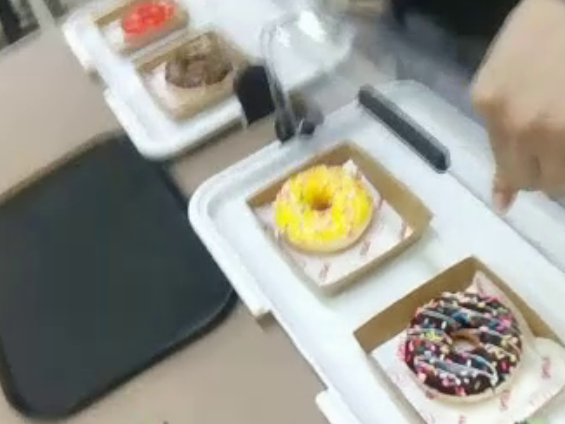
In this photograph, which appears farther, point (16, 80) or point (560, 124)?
point (16, 80)

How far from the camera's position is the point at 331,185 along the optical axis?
56.2 cm

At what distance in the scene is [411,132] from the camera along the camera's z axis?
1.238 ft

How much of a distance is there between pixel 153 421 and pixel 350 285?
0.204 m

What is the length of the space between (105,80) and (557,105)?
26.73 inches

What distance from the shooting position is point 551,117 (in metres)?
0.293

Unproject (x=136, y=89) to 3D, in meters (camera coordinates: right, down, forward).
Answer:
(-0.191, -0.161, 0.806)

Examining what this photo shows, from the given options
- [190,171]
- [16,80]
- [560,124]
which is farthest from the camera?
[16,80]

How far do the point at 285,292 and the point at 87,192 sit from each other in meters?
0.305

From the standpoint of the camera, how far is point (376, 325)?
0.475 meters

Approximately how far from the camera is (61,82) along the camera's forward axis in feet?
2.911

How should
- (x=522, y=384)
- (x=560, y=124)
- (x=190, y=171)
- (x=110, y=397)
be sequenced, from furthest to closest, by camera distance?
(x=190, y=171), (x=110, y=397), (x=522, y=384), (x=560, y=124)

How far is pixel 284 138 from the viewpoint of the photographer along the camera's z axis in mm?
624

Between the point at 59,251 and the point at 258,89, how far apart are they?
0.274 meters

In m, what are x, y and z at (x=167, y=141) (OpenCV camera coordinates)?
(-0.132, -0.082, 0.719)

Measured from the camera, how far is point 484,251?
51.4 cm

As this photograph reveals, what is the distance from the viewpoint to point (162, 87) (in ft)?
2.582

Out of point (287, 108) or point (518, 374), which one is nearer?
point (518, 374)

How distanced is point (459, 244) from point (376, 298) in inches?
3.41

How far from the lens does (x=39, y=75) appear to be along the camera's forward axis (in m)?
0.922

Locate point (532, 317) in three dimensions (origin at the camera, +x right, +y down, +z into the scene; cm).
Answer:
(19.1, 7.9, 45.3)

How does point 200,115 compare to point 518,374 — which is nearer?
point 518,374

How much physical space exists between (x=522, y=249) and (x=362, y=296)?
0.463ft
